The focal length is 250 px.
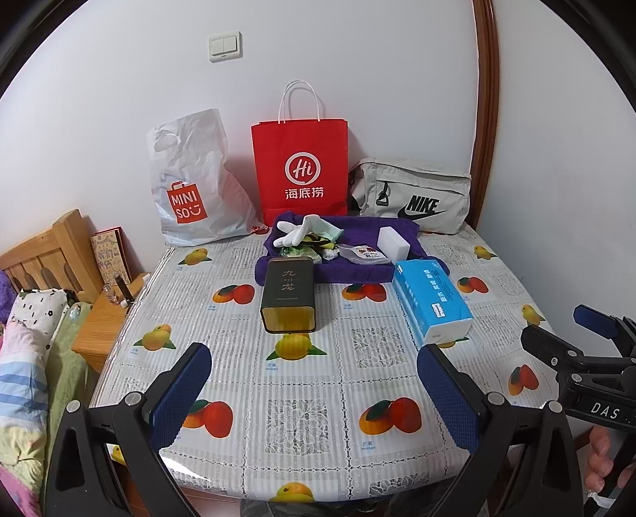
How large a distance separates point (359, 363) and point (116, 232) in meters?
0.88

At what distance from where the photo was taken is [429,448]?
216 millimetres

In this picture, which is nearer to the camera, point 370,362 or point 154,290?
point 370,362

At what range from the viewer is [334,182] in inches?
23.87

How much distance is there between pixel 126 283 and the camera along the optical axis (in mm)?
728

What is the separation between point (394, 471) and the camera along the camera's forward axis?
0.650 feet

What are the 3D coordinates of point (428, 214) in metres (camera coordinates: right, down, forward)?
(0.292, -0.120, 0.609)

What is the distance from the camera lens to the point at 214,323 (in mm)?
392

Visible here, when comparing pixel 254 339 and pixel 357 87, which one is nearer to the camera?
pixel 254 339

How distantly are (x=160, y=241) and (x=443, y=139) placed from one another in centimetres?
101.5

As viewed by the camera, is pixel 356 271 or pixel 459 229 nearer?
pixel 356 271

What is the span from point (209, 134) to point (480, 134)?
0.81 m

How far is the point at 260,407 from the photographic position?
27.4cm

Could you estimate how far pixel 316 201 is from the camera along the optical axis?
631 mm

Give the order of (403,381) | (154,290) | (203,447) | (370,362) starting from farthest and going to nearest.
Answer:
(154,290) → (370,362) → (403,381) → (203,447)

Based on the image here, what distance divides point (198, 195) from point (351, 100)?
47.6 centimetres

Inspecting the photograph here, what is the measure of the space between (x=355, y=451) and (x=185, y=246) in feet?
1.93

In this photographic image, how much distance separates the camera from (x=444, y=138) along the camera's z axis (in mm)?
670

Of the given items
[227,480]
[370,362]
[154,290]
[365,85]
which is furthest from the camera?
[365,85]

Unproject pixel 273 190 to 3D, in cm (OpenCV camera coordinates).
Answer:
(-11.1, -17.1, 60.4)

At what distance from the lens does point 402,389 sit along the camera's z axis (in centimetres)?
29.2

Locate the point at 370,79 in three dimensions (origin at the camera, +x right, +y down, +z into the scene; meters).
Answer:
(0.147, -0.505, 0.556)

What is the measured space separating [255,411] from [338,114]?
0.71 metres
